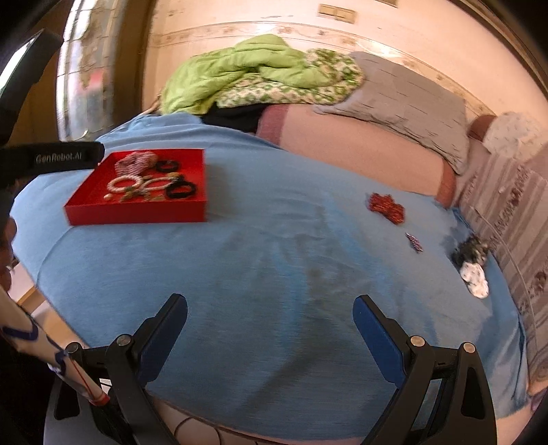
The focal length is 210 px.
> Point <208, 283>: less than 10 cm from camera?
no
